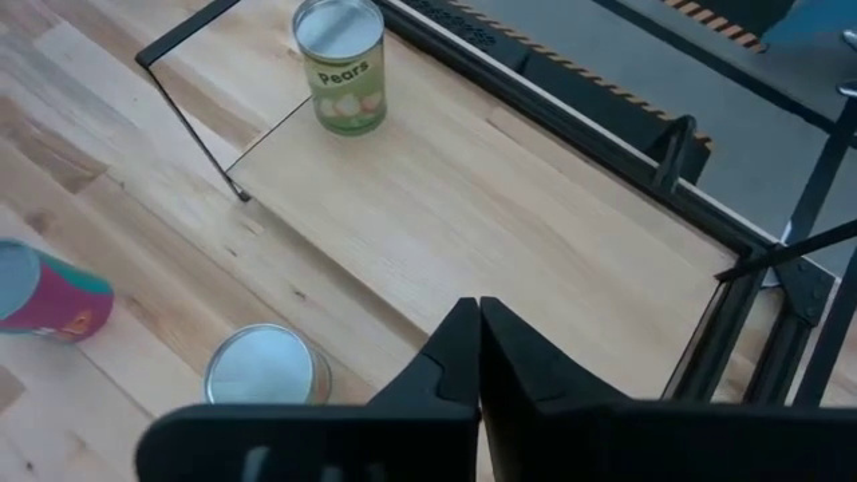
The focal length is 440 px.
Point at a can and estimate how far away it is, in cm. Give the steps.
Location: (338, 26)
Edge pixels: (305, 68), (383, 65)
Size in pixels = √((383 − 305)² + (68 − 65)²) = 78 px
Real size ≈ 6.2 cm
Distance from the camera = focal length × real size / size in pixels = 440 × 6.2 / 78 = 35.0 cm
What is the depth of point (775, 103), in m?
1.646
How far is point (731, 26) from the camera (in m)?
1.785
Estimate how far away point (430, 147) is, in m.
0.420
